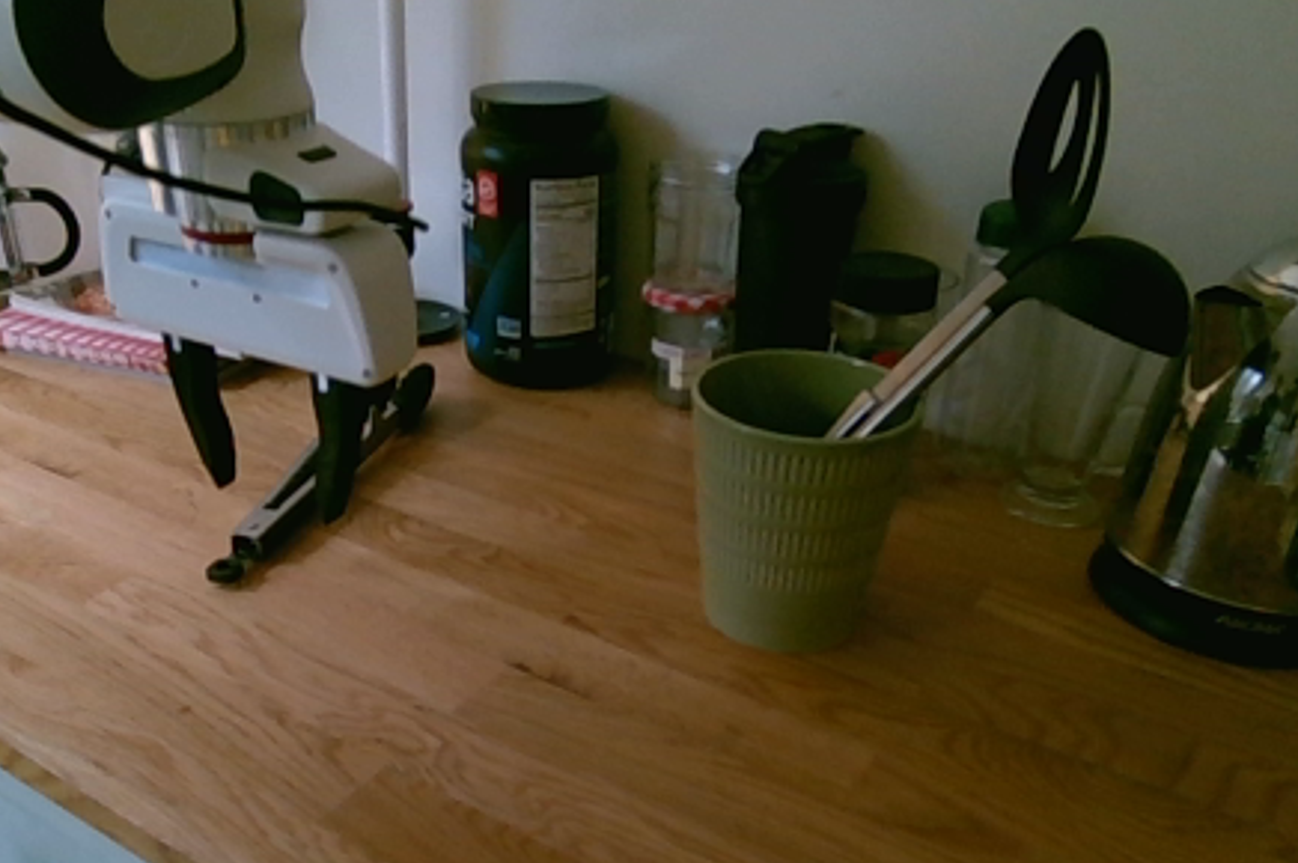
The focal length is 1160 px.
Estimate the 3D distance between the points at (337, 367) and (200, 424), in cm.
13.6
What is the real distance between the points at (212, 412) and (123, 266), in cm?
9.4
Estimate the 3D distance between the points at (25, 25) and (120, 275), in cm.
22.2
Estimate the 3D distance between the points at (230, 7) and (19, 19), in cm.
9.1
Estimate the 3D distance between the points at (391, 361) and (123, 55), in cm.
18.6
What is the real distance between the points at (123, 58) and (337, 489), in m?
0.26
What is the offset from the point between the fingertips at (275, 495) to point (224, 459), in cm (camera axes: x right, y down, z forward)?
-3.3, -2.2, 1.2
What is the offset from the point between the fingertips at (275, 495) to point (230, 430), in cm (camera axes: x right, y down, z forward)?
-2.9, -4.0, 0.9
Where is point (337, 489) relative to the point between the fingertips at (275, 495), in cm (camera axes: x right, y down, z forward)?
4.3, -0.1, -3.2
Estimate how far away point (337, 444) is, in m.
0.64
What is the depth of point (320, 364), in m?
0.60
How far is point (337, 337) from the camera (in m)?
0.58
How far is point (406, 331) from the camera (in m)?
0.59
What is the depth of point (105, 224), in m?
0.64
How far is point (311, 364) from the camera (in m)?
0.60
